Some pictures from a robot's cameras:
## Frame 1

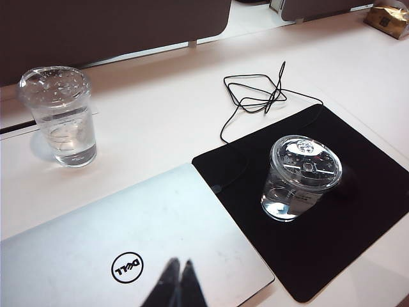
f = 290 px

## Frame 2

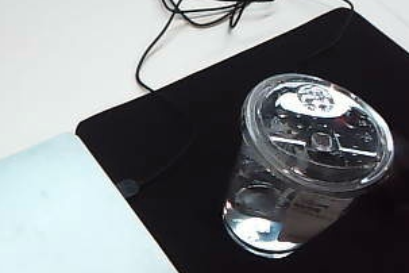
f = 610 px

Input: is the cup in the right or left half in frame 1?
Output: left
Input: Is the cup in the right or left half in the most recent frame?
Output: right
